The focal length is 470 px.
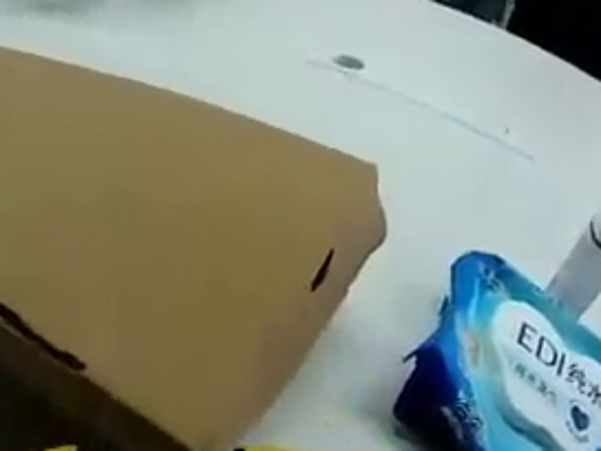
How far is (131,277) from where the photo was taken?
148 millimetres

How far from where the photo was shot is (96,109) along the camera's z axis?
0.217 m

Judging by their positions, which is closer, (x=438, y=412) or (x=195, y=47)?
(x=438, y=412)

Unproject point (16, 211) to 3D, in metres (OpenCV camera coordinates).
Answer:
(-0.111, -0.007, 0.159)

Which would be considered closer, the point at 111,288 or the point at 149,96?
the point at 111,288

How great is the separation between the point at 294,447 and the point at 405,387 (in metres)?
0.066

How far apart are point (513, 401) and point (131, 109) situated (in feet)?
0.800

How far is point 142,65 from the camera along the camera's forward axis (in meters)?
0.465

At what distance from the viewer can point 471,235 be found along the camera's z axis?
350mm

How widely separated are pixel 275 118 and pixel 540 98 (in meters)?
0.475

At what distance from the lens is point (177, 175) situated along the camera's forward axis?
19.0 centimetres

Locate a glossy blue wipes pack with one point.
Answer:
[562,410]

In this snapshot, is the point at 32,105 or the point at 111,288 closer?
the point at 111,288

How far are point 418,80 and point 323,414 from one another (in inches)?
17.95

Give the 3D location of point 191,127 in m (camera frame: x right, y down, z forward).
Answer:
(-0.051, -0.048, 0.217)

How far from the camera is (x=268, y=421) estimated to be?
211 millimetres

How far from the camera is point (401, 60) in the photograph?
60.2 cm

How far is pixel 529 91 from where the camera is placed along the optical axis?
0.650 m
